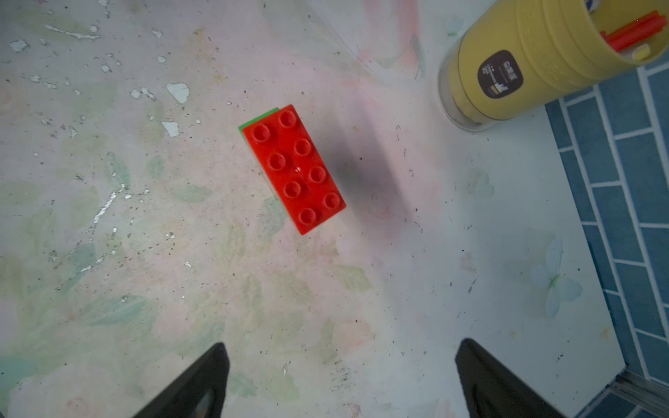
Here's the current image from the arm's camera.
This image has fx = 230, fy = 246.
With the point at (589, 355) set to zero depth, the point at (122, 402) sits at -6.8 inches.
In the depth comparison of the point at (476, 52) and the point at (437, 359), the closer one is the point at (476, 52).
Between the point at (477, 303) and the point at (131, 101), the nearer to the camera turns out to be the point at (131, 101).
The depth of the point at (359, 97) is 11.5 inches.
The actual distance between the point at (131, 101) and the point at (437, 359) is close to 17.8 inches.
